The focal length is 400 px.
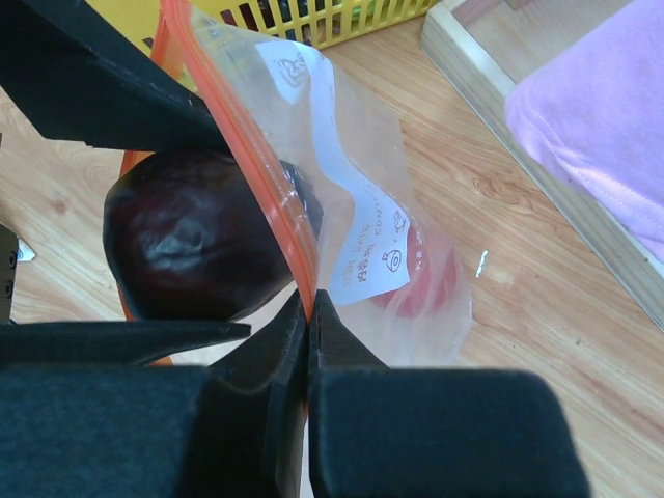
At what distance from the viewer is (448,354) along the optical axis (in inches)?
13.87

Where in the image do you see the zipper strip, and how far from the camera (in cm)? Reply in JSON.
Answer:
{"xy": [275, 197], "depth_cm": 11.1}

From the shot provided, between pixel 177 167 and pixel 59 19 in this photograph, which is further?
pixel 177 167

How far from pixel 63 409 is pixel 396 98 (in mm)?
410

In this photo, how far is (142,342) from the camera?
0.109m

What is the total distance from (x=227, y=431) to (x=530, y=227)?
38.8cm

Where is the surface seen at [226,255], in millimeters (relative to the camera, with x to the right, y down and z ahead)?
(-34, 3, 135)

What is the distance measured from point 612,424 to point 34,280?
55.5 cm

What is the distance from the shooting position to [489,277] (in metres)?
0.370

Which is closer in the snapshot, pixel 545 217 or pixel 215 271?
pixel 215 271

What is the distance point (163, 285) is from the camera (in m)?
0.130

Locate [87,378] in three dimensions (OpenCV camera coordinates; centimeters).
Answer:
(-2.0, 1.1, 3.3)

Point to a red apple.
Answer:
(431, 285)

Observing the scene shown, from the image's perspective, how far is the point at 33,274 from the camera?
39.9 centimetres

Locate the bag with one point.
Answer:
[363,145]

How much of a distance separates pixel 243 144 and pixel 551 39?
0.405 m

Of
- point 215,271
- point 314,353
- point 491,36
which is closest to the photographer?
point 314,353

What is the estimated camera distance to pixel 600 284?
362 millimetres

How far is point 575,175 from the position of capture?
0.182 metres

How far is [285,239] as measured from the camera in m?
0.111
